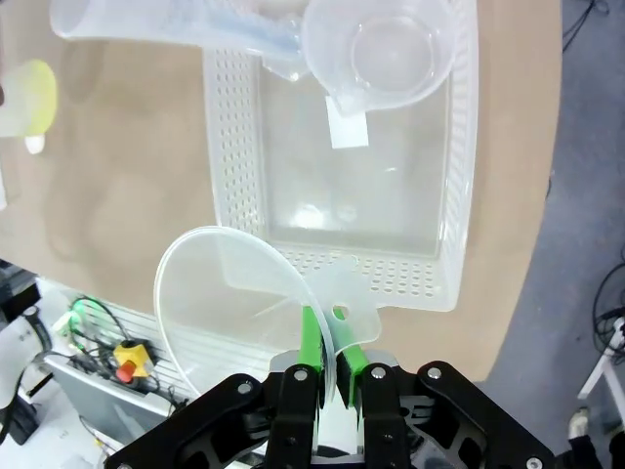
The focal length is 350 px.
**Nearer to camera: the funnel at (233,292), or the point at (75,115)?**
Between the funnel at (233,292) and the point at (75,115), the one closer to the camera is the funnel at (233,292).

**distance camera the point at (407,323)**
Seen from the camera, the point at (407,323) lies at a depth of 0.381 meters.

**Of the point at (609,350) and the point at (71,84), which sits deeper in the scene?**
Of the pair the point at (609,350) and the point at (71,84), the one farther out is the point at (609,350).

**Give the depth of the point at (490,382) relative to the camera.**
The distance from the camera to the point at (490,382) is 1.464 meters.

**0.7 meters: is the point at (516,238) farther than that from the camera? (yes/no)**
no

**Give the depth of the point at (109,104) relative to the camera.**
The point at (109,104) appears at a camera distance of 0.385 meters.

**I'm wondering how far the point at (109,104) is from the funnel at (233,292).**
The vector from the funnel at (233,292) to the point at (109,104) has a length of 0.365 meters.

